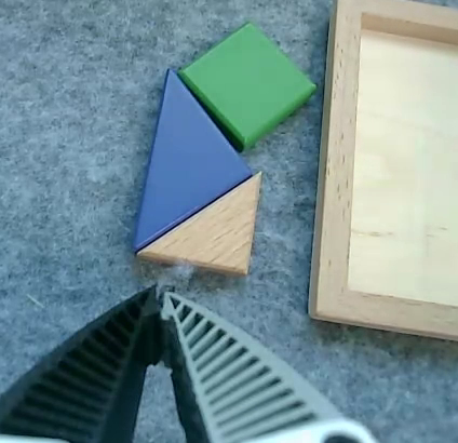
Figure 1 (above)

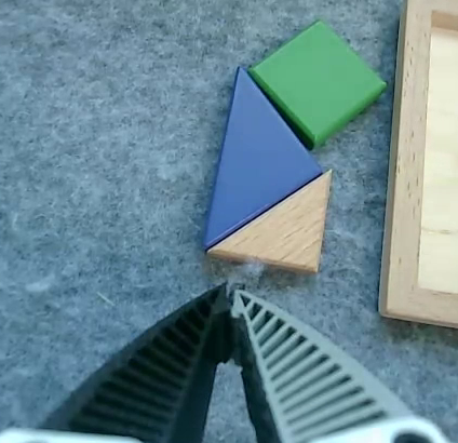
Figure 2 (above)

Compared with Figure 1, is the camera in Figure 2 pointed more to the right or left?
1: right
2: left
2: left
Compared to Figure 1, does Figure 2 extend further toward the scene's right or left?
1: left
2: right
1: left
